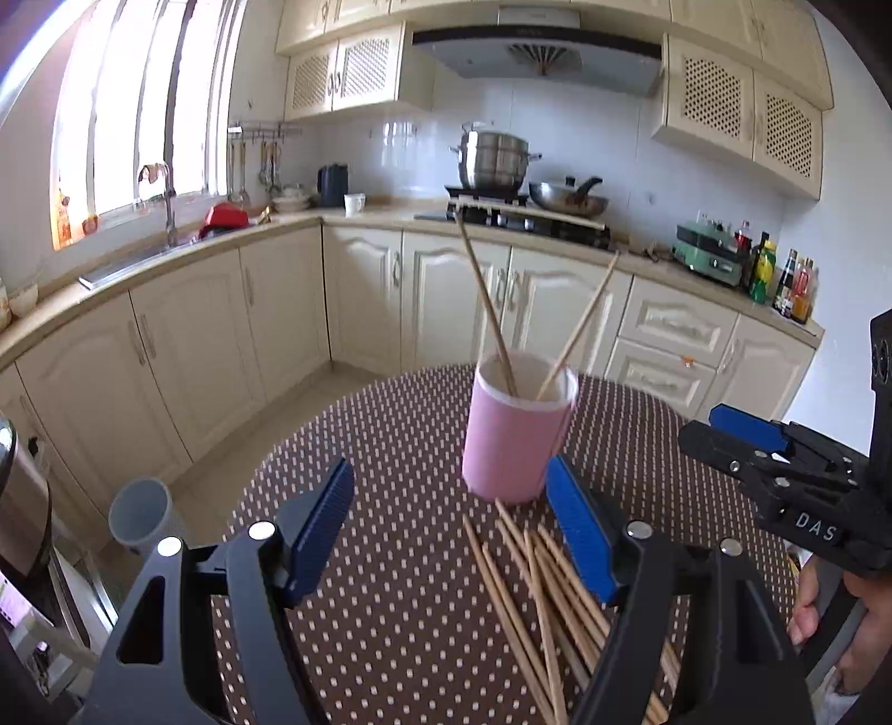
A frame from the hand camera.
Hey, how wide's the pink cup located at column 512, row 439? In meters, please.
I'd put it at 0.076 m.
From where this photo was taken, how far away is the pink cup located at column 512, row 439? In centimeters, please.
Approximately 24.3 cm.
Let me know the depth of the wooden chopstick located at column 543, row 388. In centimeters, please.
Roughly 27.7 cm from the viewpoint.
